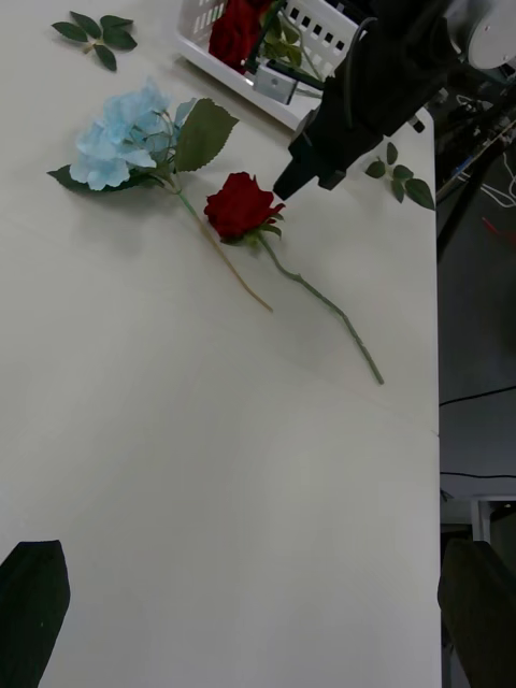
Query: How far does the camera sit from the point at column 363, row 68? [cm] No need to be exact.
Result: Roughly 38 centimeters.
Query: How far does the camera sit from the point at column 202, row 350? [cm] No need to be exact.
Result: Roughly 42 centimeters.
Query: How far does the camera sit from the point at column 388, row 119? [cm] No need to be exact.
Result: Roughly 39 centimeters.
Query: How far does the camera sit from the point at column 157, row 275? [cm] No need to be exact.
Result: Roughly 44 centimeters.
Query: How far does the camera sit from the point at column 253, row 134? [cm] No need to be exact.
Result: Roughly 64 centimeters.
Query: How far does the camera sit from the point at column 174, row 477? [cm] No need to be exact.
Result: Roughly 35 centimeters.
